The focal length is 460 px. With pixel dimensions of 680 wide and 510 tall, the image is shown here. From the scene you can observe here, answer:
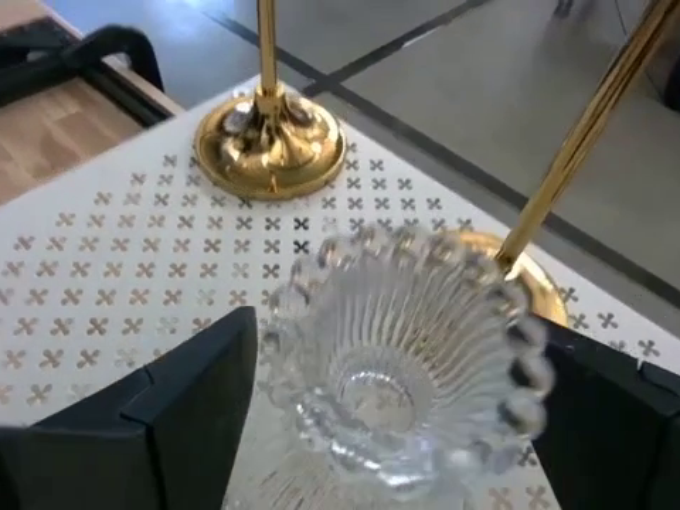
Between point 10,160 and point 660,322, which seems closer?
point 10,160

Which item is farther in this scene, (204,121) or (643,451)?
(204,121)

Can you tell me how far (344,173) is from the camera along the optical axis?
203 millimetres

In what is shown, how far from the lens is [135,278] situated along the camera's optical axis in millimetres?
165

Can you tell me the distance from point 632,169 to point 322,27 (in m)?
1.496

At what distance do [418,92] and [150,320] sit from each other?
1.974 meters

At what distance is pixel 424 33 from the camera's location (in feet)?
7.314

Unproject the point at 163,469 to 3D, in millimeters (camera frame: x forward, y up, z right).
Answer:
(62, -29, -24)

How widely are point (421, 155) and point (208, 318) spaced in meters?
1.655

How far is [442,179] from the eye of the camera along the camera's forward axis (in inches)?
65.58

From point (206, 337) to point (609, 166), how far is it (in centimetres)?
204.2

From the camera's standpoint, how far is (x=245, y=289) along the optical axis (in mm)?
166

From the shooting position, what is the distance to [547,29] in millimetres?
2355

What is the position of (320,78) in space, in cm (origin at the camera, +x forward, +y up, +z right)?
(192.8, 74.4, -8.0)

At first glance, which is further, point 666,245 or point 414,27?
point 414,27

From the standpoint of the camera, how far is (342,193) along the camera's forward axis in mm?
196

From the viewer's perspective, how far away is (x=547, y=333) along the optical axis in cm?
8.6
